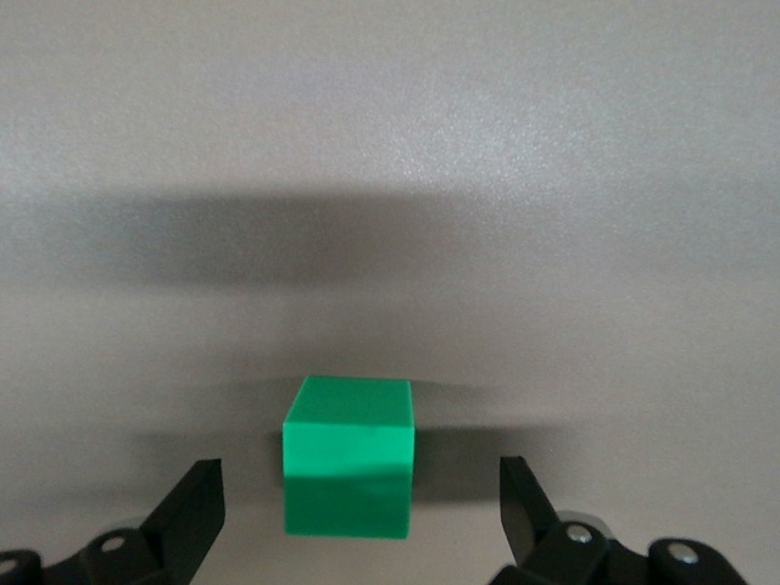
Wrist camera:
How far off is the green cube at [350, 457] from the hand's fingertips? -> 4.2 centimeters
